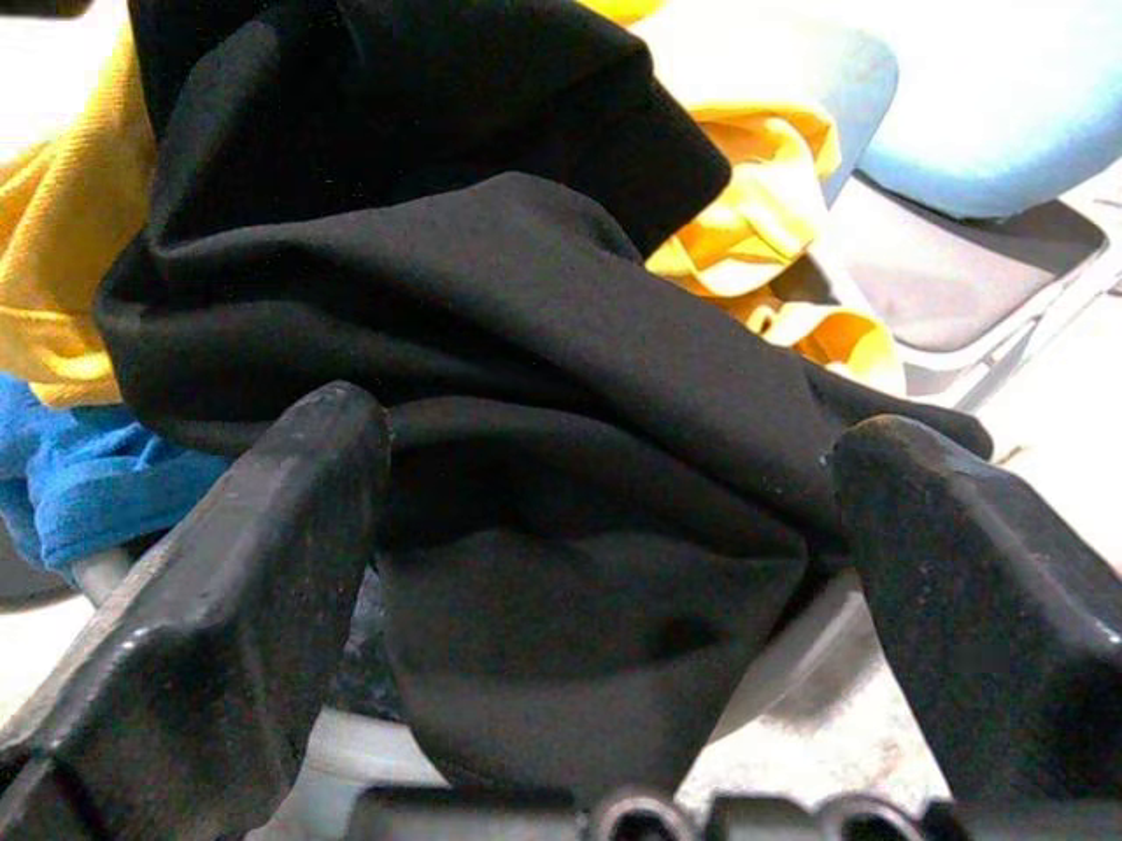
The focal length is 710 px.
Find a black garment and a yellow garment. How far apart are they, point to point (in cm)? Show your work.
Black garment: pixel (605, 442), depth ~ 16.0 cm
Yellow garment: pixel (844, 340), depth ~ 29.0 cm
Gap across the image ~ 11.3 cm
Depth gap = 29.0 - 16.0 = 13.0 cm
Total distance = sqrt(gap across the image**2 + depth gap**2) = sqrt(11.3**2 + 13.0**2) = 17.2 cm
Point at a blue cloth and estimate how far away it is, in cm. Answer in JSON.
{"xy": [92, 482], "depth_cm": 21.2}
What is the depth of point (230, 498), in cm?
7.0
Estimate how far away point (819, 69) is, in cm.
39.1
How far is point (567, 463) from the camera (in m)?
0.162
